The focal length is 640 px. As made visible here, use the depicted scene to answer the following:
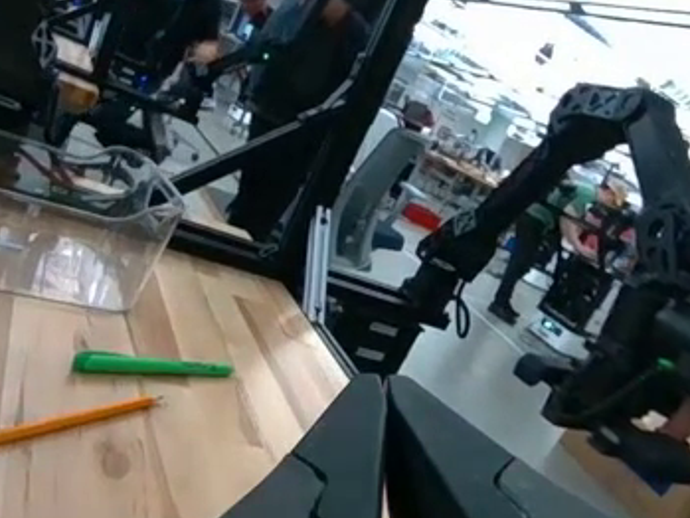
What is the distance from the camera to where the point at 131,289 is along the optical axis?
557mm

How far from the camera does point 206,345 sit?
0.58m

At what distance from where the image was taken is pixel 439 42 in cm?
480.8

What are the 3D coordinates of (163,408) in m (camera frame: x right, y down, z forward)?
(-0.130, 0.107, 0.450)

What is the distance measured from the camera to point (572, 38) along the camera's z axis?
4487mm

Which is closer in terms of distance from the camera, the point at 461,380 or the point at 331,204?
the point at 331,204

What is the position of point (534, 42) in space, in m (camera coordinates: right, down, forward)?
(1.334, -1.518, 4.605)

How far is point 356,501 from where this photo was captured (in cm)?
6.3

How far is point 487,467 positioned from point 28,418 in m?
0.38

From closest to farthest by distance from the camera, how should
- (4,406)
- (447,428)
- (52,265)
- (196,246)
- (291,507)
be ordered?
(291,507) < (447,428) < (4,406) < (52,265) < (196,246)

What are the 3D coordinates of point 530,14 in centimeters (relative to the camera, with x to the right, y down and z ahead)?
(130.2, -170.8, 459.9)

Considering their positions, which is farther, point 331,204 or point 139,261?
point 331,204

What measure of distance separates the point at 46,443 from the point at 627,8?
15.422 feet

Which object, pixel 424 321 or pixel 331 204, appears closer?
pixel 331 204

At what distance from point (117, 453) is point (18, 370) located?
3.73 inches

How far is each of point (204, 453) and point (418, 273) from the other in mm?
590

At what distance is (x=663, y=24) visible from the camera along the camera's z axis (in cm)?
418.1

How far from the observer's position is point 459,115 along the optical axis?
474.4cm

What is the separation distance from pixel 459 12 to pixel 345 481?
202.33 inches

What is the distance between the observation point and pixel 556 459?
309.6 cm

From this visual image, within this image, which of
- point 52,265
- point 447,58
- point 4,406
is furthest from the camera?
point 447,58

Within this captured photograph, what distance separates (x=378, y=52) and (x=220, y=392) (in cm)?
45.5

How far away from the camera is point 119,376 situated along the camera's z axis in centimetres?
46.3
